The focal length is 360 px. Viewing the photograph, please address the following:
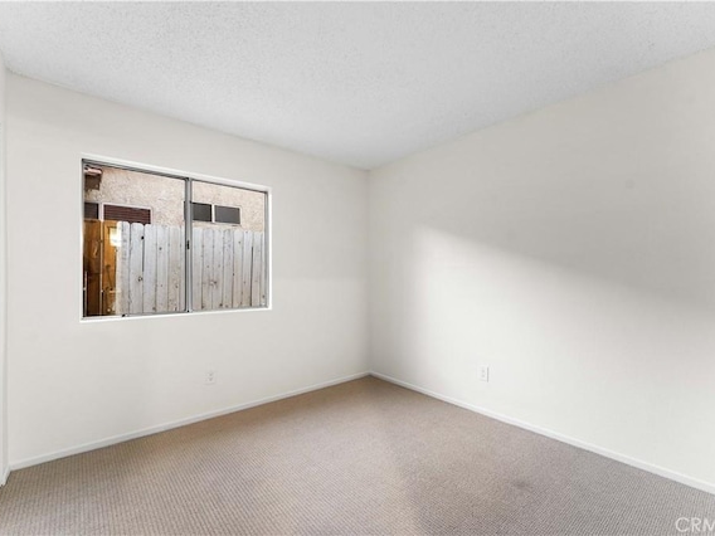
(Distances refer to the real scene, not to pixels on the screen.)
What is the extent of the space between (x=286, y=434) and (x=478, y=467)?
1358 millimetres

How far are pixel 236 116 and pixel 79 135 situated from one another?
3.48 ft

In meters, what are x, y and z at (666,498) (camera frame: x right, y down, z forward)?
(1.67, 1.25, 2.01)

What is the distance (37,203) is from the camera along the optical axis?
7.22 ft

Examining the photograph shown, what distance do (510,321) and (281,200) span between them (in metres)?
2.31

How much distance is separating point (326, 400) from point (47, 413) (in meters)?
2.09

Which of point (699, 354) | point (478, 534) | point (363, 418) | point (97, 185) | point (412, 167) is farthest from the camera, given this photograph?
point (412, 167)

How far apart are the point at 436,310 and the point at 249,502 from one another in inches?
89.2

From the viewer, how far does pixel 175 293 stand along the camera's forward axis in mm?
2917

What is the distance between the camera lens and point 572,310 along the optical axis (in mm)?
2607

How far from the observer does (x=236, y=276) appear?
3303mm

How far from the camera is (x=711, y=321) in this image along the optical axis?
207cm

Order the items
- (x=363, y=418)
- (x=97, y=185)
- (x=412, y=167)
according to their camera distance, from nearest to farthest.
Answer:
(x=97, y=185) → (x=363, y=418) → (x=412, y=167)

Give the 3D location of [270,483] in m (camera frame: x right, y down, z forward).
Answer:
(-0.51, 1.25, 2.06)

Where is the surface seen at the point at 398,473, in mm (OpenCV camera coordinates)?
(245, 1248, 2185)

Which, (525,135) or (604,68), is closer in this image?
(604,68)

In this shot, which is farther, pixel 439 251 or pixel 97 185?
pixel 439 251

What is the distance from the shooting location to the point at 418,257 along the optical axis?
145 inches

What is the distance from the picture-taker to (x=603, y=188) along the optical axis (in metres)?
2.47

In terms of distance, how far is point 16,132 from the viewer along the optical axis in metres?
2.14

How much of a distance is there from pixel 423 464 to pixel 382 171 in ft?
9.73

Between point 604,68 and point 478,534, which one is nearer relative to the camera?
point 478,534

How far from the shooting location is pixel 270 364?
335 centimetres
